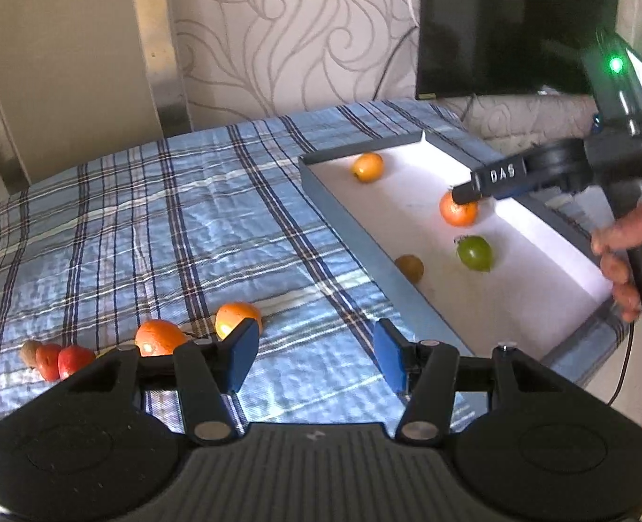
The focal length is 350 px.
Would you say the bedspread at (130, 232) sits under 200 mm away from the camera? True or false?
False
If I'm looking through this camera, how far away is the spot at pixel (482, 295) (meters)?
Its depth is about 0.258 m.
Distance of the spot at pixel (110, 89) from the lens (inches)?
The camera is 17.6 in from the spot at pixel (110, 89).
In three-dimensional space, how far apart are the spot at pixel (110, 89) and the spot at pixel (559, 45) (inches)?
Around 43.1 in.
